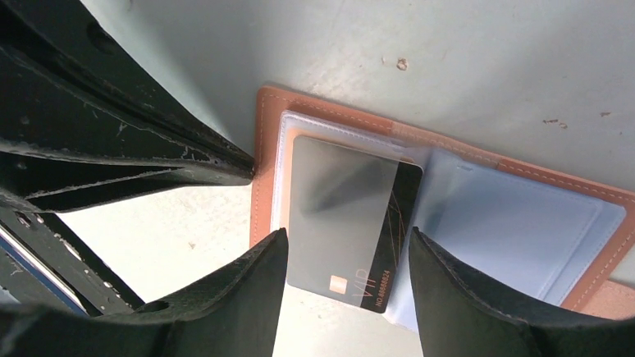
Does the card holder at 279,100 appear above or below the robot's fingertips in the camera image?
above

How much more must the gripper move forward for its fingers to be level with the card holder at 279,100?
1.7 inches

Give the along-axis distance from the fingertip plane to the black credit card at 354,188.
0.7 inches

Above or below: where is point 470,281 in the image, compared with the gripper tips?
below

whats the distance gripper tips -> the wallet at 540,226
3.1 inches

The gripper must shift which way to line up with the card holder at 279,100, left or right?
left

